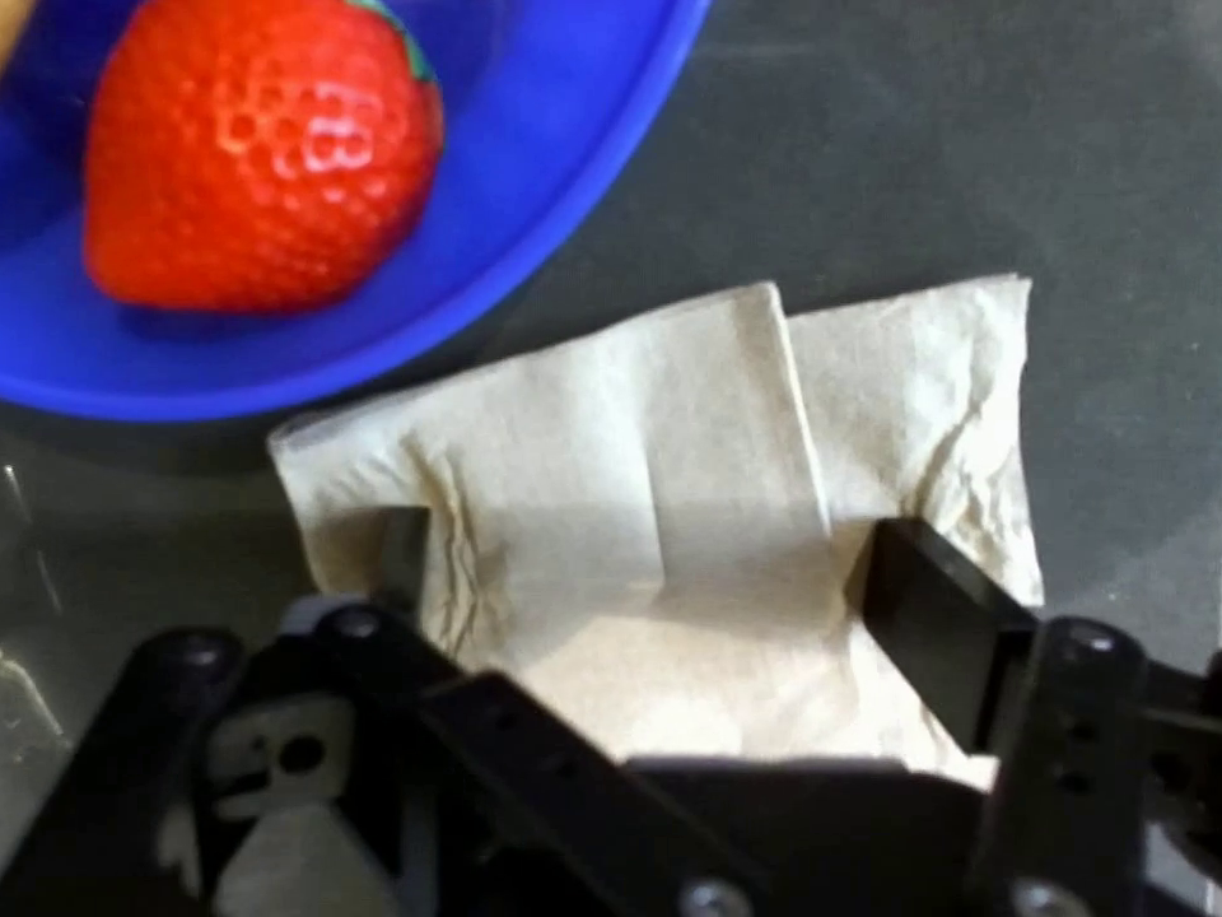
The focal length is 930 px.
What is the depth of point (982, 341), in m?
0.148
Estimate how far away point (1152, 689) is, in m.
0.116
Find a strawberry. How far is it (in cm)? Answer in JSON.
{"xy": [265, 135], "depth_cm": 10.3}
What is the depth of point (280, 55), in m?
0.103
